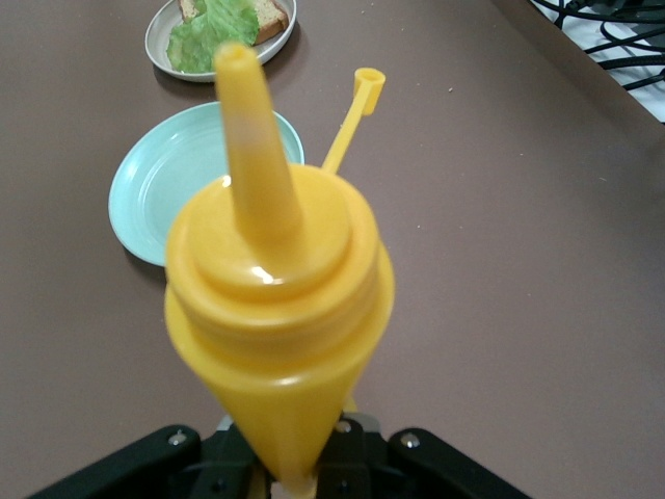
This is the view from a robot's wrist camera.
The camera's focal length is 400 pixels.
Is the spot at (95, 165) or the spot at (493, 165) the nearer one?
spot at (493, 165)
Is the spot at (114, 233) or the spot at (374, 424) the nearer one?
spot at (374, 424)
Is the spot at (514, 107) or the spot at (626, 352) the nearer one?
spot at (626, 352)
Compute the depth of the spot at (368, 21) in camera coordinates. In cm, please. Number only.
50.6
